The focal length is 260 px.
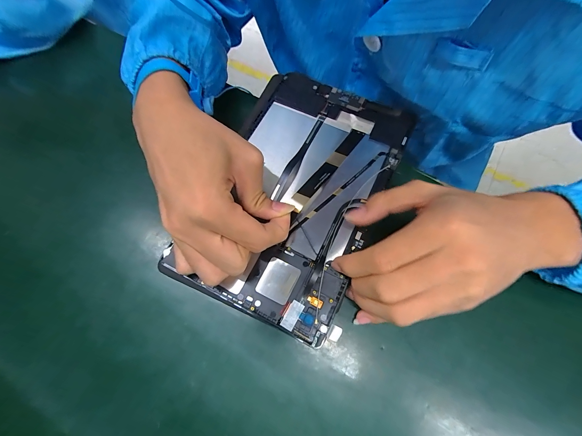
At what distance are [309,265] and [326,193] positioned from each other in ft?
0.226

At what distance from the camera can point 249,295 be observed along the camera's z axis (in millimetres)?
214

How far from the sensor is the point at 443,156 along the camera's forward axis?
0.306 meters

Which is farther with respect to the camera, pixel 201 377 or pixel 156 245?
pixel 156 245

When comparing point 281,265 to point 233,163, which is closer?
point 233,163

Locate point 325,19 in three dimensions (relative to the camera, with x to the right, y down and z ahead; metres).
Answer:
(0.036, -0.206, 0.275)

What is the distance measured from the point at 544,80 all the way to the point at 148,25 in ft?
1.036

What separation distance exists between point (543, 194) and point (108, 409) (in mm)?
369

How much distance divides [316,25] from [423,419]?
373 millimetres

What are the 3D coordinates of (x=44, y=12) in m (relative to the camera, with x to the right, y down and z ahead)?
(-0.308, -0.257, 0.330)

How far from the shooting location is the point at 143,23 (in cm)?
22.8

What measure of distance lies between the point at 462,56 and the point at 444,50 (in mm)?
14

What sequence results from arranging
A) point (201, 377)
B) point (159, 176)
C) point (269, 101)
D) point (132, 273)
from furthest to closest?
1. point (269, 101)
2. point (132, 273)
3. point (201, 377)
4. point (159, 176)

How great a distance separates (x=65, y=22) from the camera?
0.350 meters

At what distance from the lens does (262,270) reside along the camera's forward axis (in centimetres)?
22.1

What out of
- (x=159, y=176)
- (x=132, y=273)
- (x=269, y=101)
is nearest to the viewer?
(x=159, y=176)

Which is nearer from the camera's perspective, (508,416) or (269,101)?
(508,416)

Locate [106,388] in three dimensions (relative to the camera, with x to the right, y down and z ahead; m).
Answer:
(-0.147, 0.137, 0.212)

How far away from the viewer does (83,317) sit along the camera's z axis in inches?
9.25

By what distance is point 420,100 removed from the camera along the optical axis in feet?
0.829

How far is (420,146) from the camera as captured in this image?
0.298 m

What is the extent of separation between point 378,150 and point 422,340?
0.577ft

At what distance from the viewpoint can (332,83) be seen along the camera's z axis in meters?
0.315
